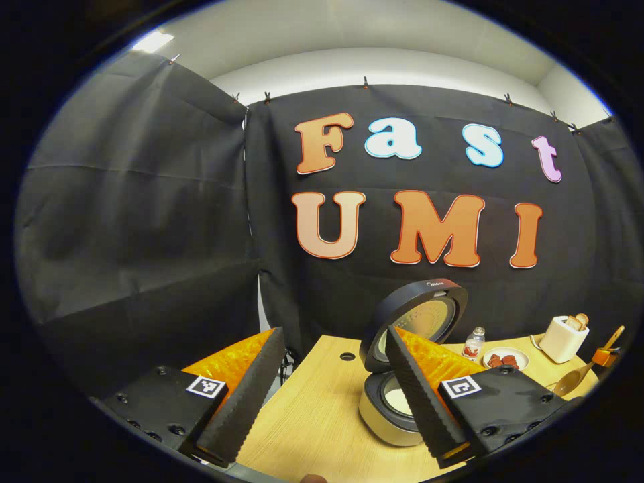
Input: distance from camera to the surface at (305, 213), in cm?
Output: 90.2 cm.
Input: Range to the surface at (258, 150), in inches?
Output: 36.7 in.
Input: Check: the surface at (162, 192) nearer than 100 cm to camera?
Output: Yep.
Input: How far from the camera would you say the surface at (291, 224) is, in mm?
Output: 972 mm.
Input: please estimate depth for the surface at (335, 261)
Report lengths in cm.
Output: 88.8 cm.
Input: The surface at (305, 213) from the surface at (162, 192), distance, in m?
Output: 0.577 m.
